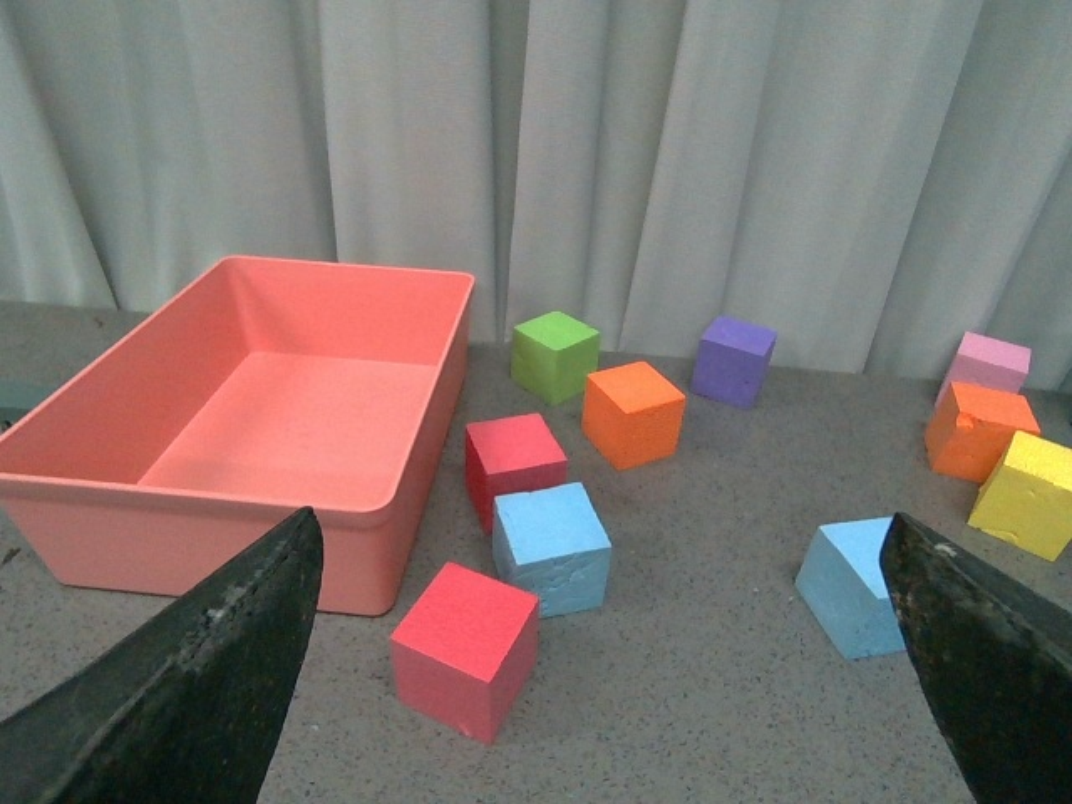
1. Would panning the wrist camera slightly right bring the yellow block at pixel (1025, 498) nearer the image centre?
yes
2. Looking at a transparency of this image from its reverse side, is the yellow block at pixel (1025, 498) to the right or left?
left
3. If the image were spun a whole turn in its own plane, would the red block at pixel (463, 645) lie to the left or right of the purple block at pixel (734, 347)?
left
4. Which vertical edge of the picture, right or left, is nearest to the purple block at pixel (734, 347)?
right
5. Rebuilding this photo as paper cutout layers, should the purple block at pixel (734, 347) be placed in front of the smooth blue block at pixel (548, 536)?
no
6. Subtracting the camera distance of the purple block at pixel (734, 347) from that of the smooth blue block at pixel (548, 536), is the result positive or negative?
negative
